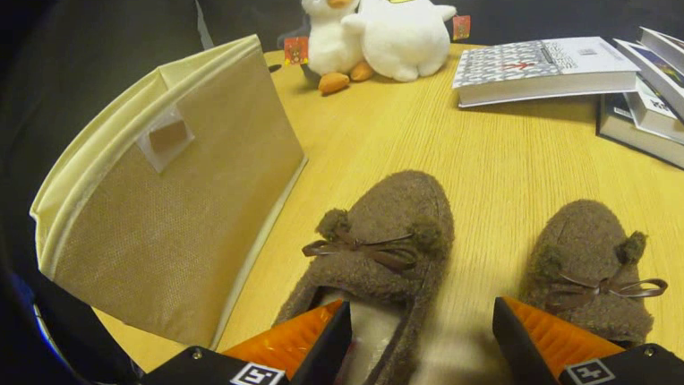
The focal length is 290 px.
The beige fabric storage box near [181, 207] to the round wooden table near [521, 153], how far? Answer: Just about 33.0 centimeters.
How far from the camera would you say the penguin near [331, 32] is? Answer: Maybe 39.6 centimeters.
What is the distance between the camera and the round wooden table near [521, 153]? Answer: It's roughly 27.4 centimeters from the lens.
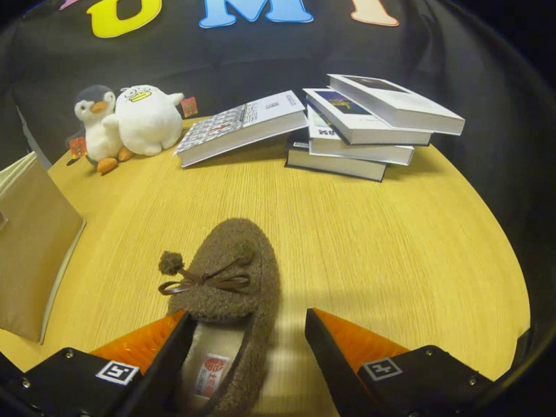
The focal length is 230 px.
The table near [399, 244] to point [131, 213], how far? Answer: Just about 40.5 centimeters.
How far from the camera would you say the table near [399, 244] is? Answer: Maybe 27.1 centimeters.
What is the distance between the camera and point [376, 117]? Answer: It's roughly 32.4 centimeters from the lens.
